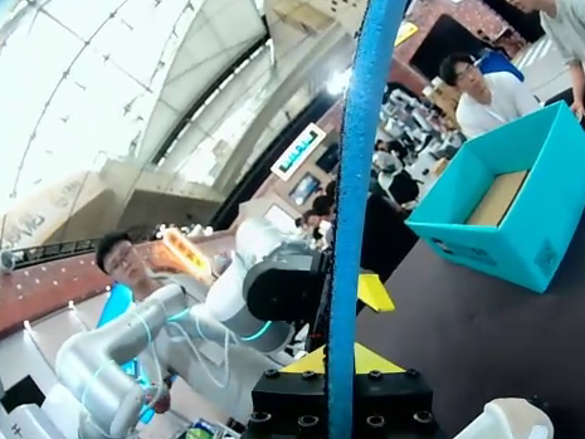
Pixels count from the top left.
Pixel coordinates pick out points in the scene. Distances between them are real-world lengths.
The distance of the spot at pixel (x=555, y=274) from the spot at pixel (x=496, y=64) is about 2.83 m.
The spot at pixel (x=318, y=87) appears at a camera distance of 6.80 m.
The actual distance between the spot at pixel (x=547, y=391) and the spot at pixel (x=318, y=87) is close to 7.73 m.
Comparing how far the spot at pixel (x=555, y=274) and the spot at pixel (x=205, y=108) are from the camera, the farther is the spot at pixel (x=205, y=108).
Weighing the spot at pixel (x=496, y=64) against the spot at pixel (x=317, y=151) for camera distance, the nearer is the spot at pixel (x=496, y=64).
From the lens, the spot at pixel (x=393, y=172) is about 2.73 m away.
